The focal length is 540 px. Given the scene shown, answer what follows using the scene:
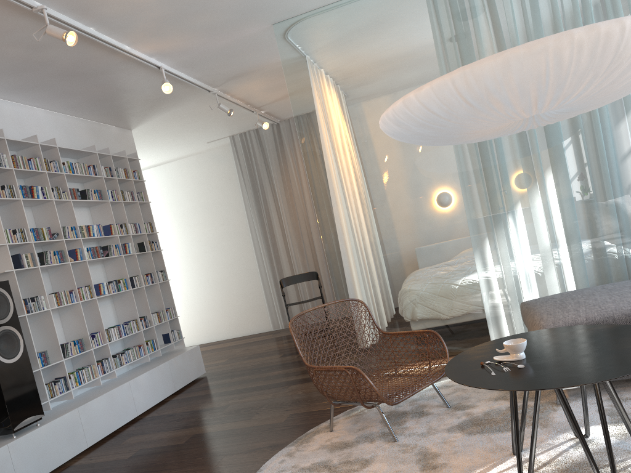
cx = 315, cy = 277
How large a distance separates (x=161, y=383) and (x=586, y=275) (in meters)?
3.66

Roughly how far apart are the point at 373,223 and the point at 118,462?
2422mm

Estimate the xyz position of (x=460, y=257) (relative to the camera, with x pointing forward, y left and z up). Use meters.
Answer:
(3.97, -1.06, 0.14)

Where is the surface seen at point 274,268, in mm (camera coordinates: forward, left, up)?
(7455, 561, 118)

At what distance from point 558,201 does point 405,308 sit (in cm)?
131

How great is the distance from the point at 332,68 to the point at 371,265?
1.49 metres

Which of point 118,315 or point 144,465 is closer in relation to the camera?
point 144,465

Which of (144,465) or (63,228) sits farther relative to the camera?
(63,228)

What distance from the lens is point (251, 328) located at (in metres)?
8.05

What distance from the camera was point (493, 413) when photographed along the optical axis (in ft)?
9.51

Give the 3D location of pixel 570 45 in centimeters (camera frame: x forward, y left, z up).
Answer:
(197, -92, 84)

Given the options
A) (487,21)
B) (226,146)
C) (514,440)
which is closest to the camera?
(514,440)

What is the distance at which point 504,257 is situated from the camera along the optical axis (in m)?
3.89

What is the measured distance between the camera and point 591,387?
2.95 metres

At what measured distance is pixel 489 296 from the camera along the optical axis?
3.95 metres

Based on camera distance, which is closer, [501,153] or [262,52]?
[501,153]

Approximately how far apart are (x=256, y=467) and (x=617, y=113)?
320 centimetres

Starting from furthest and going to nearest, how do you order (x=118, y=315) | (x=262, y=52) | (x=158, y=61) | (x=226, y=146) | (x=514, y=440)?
(x=226, y=146) > (x=118, y=315) > (x=262, y=52) > (x=158, y=61) > (x=514, y=440)

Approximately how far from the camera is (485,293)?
3956mm

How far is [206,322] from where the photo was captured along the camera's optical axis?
8.22 metres

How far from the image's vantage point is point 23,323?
12.7ft

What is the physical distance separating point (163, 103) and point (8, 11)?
7.57 ft

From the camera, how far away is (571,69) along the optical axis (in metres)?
2.05
